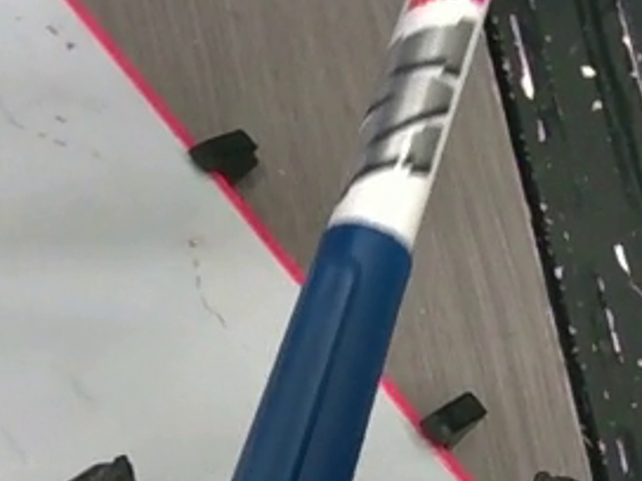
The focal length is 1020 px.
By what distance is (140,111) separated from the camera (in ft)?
1.533

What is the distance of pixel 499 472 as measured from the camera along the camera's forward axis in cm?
45.6

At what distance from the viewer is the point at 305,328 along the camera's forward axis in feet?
0.338

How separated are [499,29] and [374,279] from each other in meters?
0.409

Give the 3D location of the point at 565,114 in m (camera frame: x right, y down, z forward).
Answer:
(0.114, -0.058, 0.484)

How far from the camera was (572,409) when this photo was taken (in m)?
0.459

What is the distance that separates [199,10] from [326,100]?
77 millimetres

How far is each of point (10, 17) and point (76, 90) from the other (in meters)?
0.044

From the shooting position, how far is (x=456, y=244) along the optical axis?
1.568 feet

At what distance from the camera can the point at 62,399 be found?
1.162ft

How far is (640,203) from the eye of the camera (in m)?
0.473

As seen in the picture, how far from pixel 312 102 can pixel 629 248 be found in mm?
163

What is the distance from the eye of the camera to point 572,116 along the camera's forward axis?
48.4cm

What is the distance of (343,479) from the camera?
9.7cm

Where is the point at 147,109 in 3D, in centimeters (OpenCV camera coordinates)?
(-7.7, -5.7, 47.0)

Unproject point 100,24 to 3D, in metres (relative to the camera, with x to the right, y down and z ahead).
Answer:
(-0.107, -0.103, 0.514)

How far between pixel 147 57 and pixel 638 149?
0.779 feet
